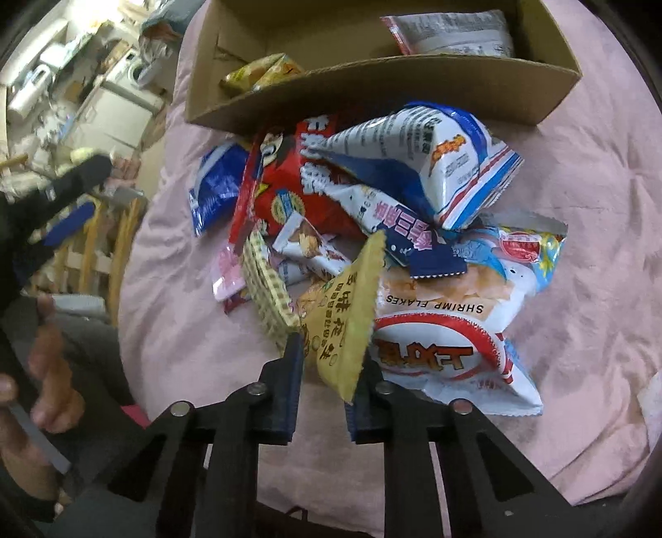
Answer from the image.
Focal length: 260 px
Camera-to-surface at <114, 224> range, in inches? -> About 51.7 inches.
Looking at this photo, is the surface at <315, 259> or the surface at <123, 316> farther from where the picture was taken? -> The surface at <123, 316>.
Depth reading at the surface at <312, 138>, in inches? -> About 6.0 inches.
